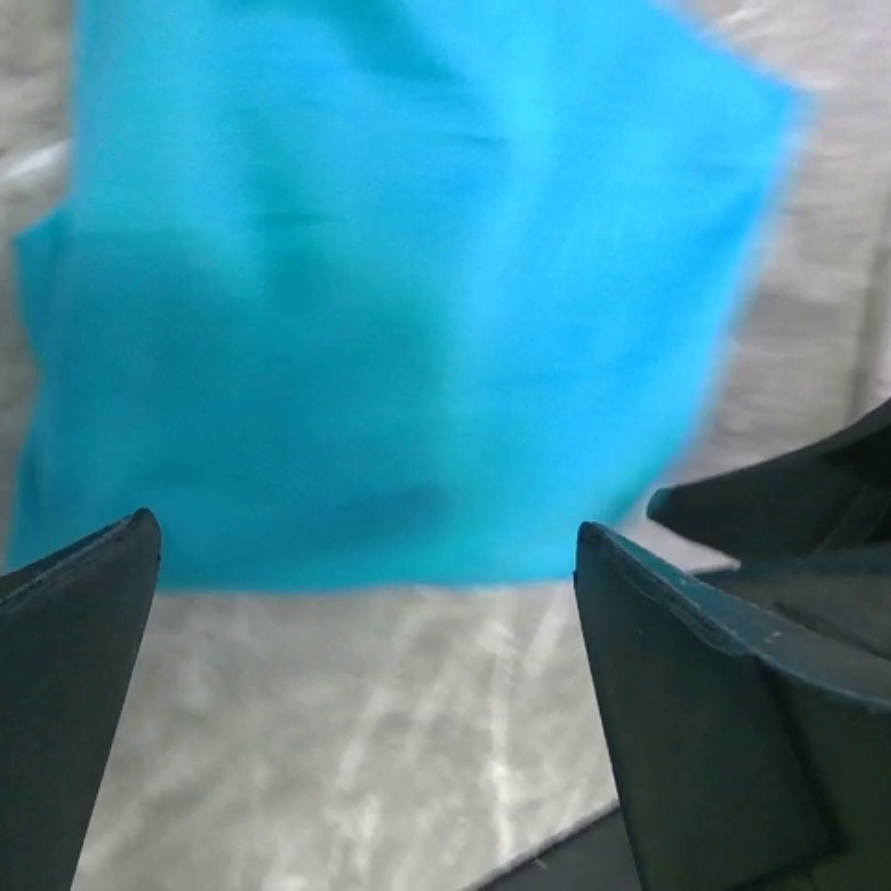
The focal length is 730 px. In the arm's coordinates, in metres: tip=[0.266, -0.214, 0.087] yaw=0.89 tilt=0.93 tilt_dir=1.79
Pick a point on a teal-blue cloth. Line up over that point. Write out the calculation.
Teal-blue cloth: at (381, 283)
Going straight down, the gripper lands at: (220, 476)
Error right in the picture ≈ 0.050 m
Error up in the picture ≈ 0.052 m
Picture right, in the arm's axes = (cos(yaw), sin(yaw)) = (cos(0.89), sin(0.89)) = (0.629, 0.777)
Picture up, in the arm's axes = (-sin(yaw), cos(yaw)) = (-0.777, 0.629)
Move = error right * picture right + error up * picture up = 0.050 * (0.629, 0.777) + 0.052 * (-0.777, 0.629) = (-0.009, 0.072) m
Goal = tip + move = (0.266, -0.214) + (-0.009, 0.072) = (0.257, -0.142) m
Distance to move = sqrt((-0.009)^2 + 0.072^2) = 0.073 m
Already lined up (within 0.02 m)? 0.073 >= 0.02, so no
